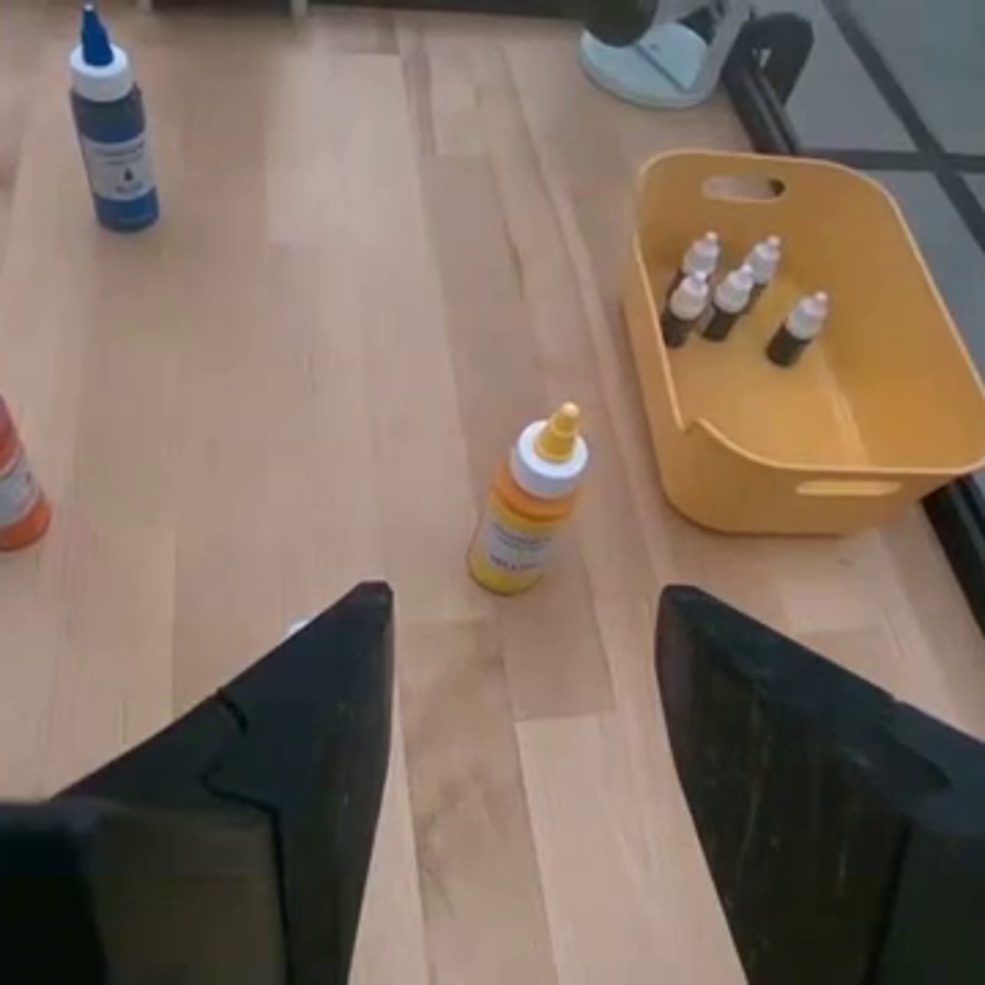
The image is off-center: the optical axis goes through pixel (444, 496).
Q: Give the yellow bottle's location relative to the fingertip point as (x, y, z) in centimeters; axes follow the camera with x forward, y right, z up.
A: (23.5, 2.4, 1.2)
